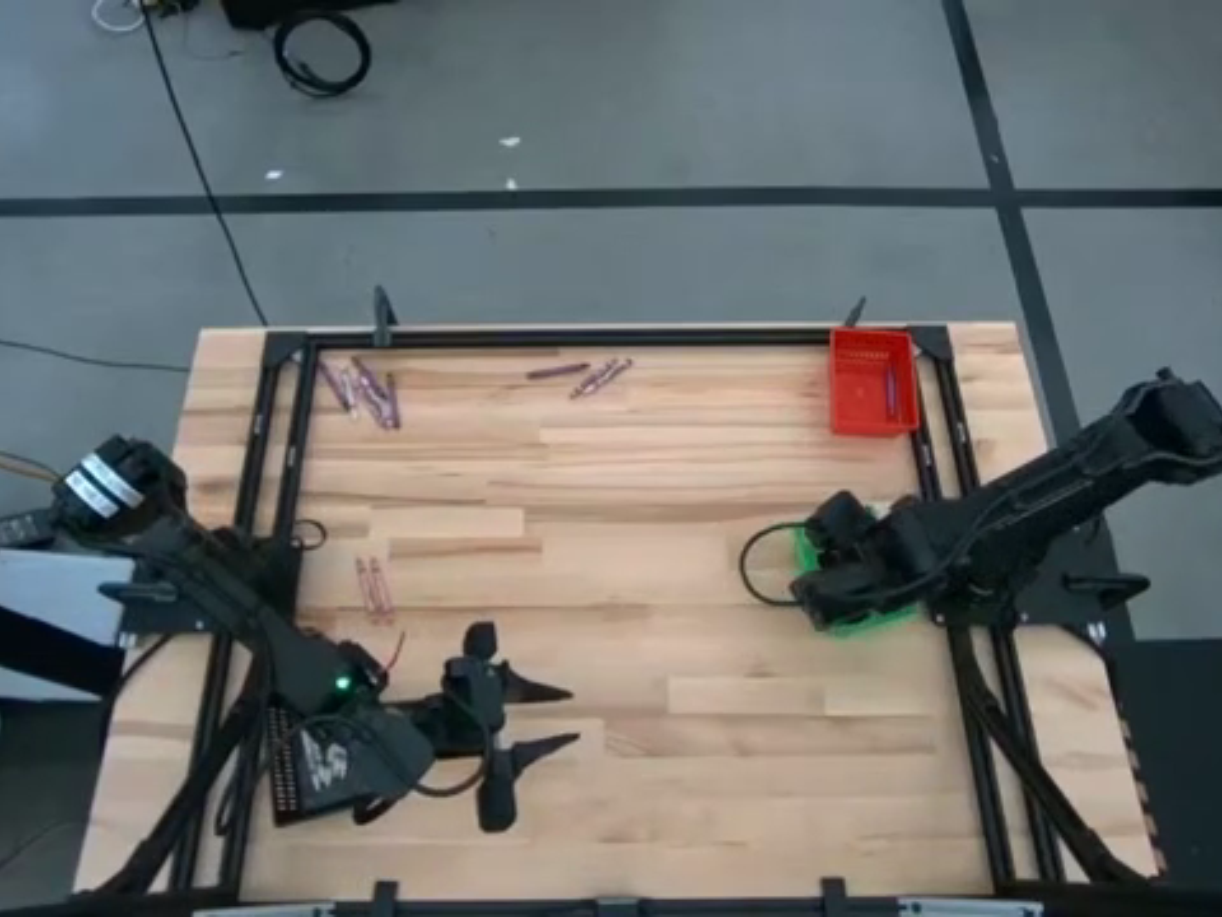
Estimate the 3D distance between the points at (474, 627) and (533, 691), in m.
0.083
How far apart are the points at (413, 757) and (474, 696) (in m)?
0.072
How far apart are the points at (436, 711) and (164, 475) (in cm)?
31.0
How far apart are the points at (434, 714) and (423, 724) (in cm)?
1.2
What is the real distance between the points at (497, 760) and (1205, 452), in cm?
66.7
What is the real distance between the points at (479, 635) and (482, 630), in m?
0.006
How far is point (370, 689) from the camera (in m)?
0.705
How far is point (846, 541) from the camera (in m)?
0.887
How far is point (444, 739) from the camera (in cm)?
71.9
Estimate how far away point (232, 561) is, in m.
0.888
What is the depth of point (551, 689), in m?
0.791
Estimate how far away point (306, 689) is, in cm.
69.8
